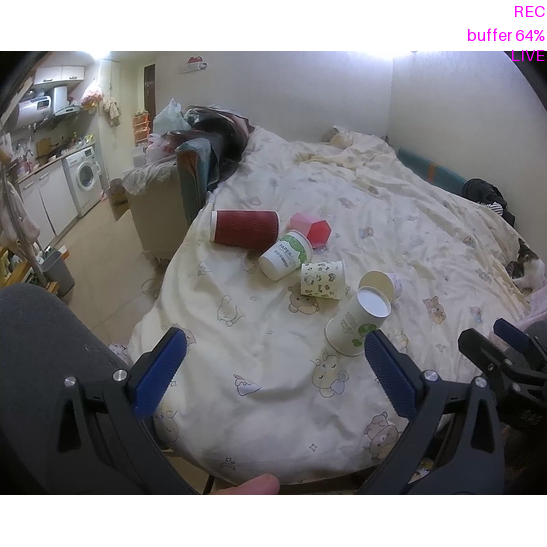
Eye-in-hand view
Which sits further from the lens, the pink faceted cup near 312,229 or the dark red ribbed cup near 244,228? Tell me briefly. Looks like the pink faceted cup.
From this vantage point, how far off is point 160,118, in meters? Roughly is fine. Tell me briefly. It's about 0.85 m away.
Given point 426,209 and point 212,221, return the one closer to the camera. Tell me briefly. I'd say point 212,221.
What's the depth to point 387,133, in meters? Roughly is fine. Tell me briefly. 1.46 m, roughly.
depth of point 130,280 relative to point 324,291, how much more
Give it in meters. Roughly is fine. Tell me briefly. I'd say 0.68 m.
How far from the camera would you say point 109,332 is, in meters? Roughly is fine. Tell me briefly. I'd estimate 0.76 m.
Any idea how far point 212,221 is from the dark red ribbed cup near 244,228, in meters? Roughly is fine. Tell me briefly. Straight line: 0.06 m.
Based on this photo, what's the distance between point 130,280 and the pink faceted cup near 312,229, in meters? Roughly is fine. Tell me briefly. Estimated: 1.09 m.
